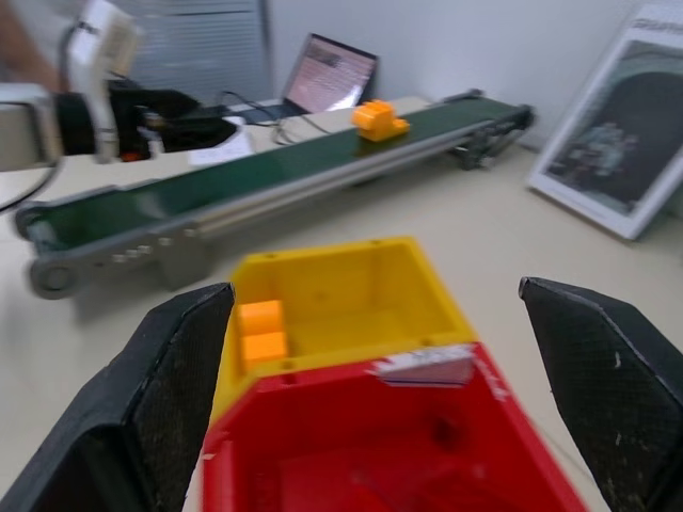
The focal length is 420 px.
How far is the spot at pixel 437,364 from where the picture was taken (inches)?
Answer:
9.8 inches
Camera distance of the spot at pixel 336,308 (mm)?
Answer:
358 millimetres
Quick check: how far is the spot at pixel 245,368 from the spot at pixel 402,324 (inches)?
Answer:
5.3 inches
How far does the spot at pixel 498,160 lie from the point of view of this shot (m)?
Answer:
0.660 metres
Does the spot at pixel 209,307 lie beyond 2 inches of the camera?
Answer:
yes
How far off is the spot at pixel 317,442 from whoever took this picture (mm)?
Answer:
264 millimetres
